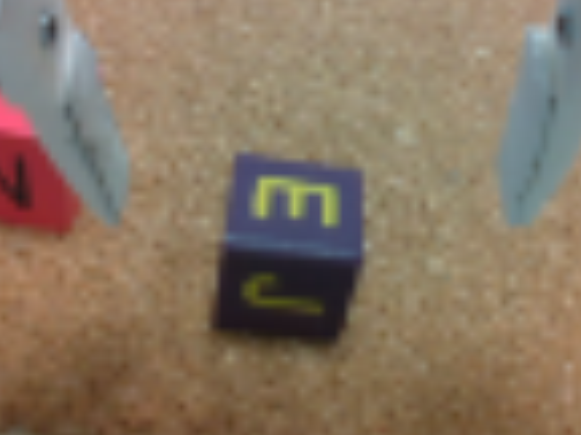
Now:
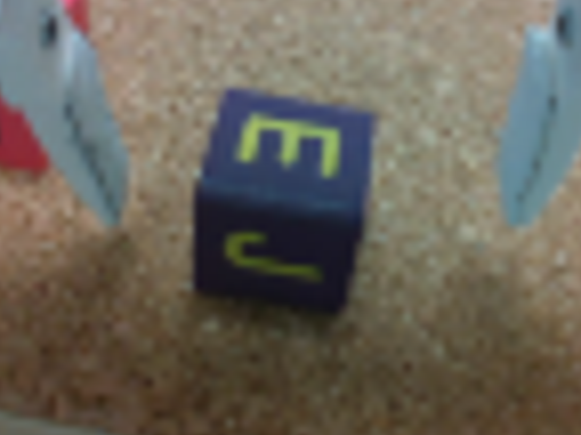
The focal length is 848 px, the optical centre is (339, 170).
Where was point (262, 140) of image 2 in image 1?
[272, 198]
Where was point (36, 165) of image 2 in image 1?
[64, 225]
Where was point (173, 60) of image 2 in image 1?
[169, 124]
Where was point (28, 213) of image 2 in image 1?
[60, 269]
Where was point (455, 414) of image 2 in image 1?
[440, 418]
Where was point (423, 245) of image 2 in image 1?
[399, 277]
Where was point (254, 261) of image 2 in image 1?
[269, 301]
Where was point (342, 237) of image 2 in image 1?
[343, 276]
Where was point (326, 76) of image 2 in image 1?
[304, 133]
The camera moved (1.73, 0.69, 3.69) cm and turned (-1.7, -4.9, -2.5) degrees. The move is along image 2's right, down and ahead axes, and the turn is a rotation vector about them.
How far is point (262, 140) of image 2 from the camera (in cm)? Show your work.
In image 1: (272, 198)
Lens distortion: small
Corrected for the turn = (272, 198) rotated by (1.7, 4.9, 2.5) degrees = (344, 171)
Disparity in x = 344 - 262 = 82 px
Pixels from centre = 344 - 339 = 5 px
Depth = (focal length × move right - pixels from centre × move ahead) / disparity = (848 × 1.73 - 5 × 3.69) / 82 = (1467.04 - 18.45) / 82 = 1448.59 / 82 = 17.7 cm
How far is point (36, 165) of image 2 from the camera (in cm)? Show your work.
In image 1: (64, 225)
Lens distortion: small
Corrected for the turn = (64, 225) rotated by (1.7, 4.9, 2.5) degrees = (141, 189)
Disparity in x = 141 - 36 = 105 px
Pixels from centre = 141 - 339 = -198 px
Depth = (focal length × move right - pixels from centre × move ahead) / disparity = (848 × 1.73 - (-198) × 3.69) / 105 = (1467.04 - (-730.62)) / 105 = 2197.66 / 105 = 20.9 cm
